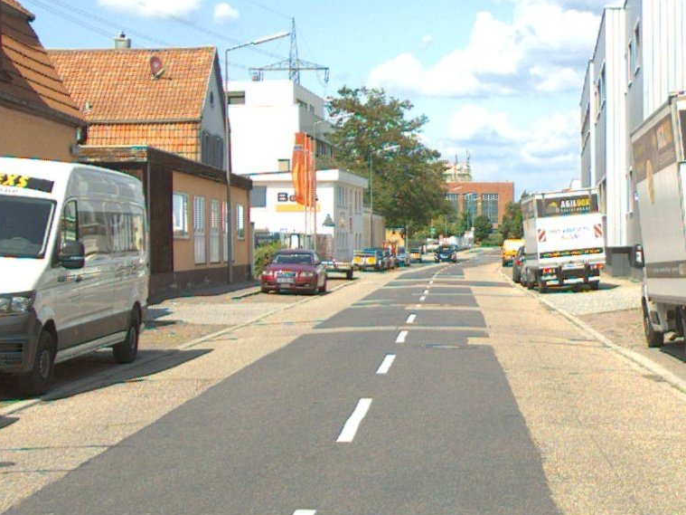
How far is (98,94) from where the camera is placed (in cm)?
6803

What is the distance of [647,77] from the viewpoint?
4938cm

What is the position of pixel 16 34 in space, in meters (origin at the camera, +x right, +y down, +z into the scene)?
(-6.77, -4.43, 31.21)

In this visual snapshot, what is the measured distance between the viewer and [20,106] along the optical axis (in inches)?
1098

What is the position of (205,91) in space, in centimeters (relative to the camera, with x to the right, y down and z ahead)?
(-624, -721, 6755)

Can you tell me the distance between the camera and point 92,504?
9080 mm

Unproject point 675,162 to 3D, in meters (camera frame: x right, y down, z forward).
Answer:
(3.96, -1.07, 17.10)

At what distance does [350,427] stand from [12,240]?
610 cm

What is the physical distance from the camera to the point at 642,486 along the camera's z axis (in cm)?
927

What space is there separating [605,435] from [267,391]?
487 centimetres

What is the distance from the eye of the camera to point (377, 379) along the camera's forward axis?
16.5m

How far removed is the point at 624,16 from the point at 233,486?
5475cm

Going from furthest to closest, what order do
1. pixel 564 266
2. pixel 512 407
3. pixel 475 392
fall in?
pixel 564 266 > pixel 475 392 > pixel 512 407

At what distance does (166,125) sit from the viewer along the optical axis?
6641 centimetres

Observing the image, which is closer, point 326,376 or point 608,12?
point 326,376

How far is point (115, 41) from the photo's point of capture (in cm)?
7072

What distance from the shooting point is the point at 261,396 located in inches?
603

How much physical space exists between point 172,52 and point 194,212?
22.6 metres

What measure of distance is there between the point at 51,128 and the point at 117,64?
40.2 meters

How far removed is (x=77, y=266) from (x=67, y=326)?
2.24 ft

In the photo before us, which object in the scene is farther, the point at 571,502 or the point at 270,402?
the point at 270,402

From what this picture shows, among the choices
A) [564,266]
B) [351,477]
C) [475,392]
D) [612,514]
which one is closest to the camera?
[612,514]

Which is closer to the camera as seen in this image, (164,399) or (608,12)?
(164,399)
